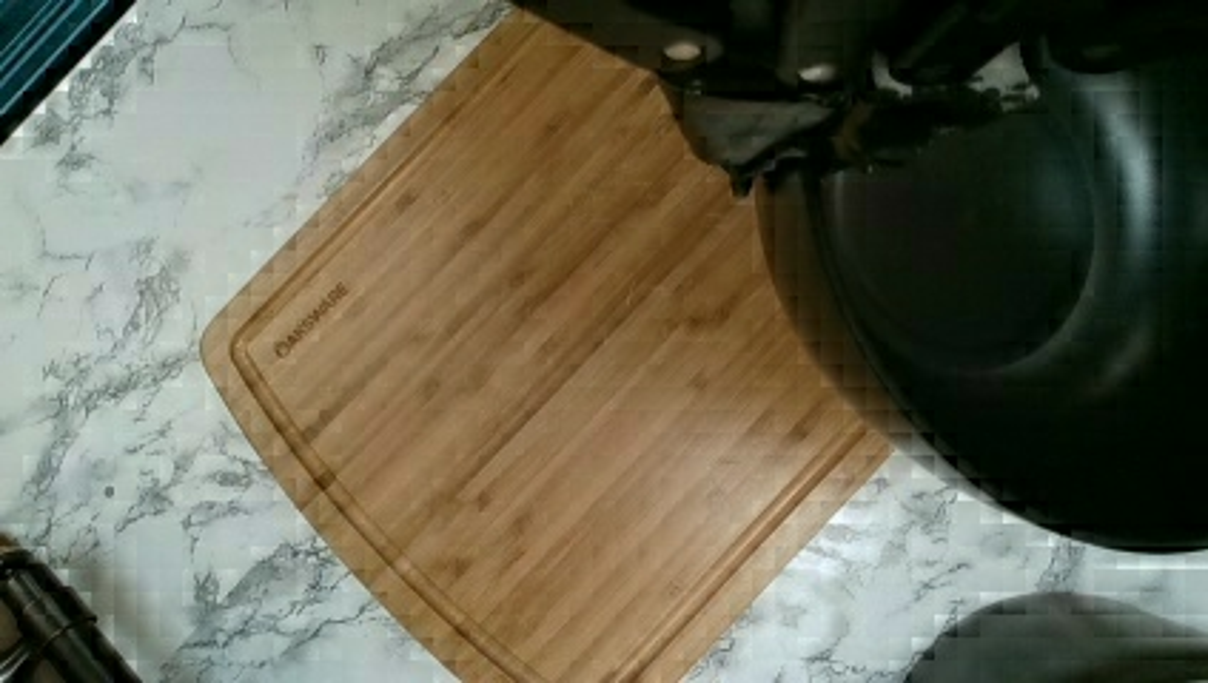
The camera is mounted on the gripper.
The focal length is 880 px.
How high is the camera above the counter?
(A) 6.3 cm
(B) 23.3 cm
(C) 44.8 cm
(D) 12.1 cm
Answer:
C
